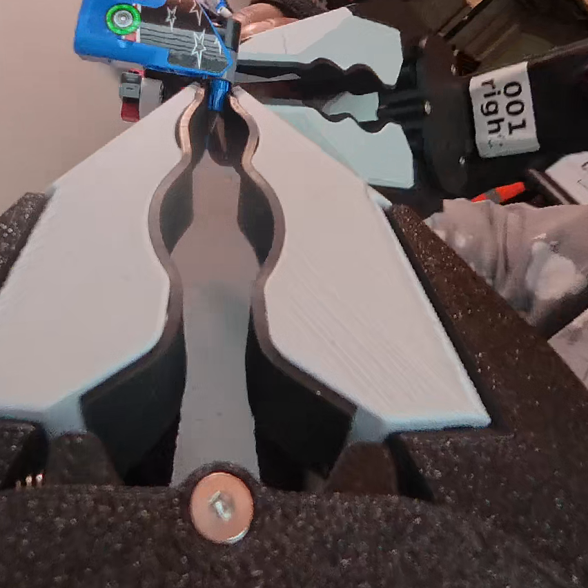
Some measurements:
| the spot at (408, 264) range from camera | 8.8 cm |
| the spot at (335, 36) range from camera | 17.7 cm |
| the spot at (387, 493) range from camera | 6.6 cm |
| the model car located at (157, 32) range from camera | 12.1 cm |
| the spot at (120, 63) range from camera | 12.3 cm |
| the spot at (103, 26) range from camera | 11.8 cm |
